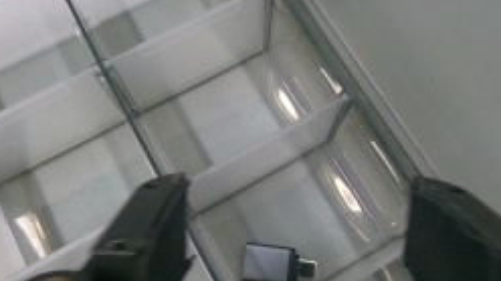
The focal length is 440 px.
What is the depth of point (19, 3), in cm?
15.7
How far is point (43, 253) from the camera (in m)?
0.17
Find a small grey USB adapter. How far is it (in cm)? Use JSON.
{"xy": [273, 265], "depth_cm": 15.8}
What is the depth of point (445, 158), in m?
0.17
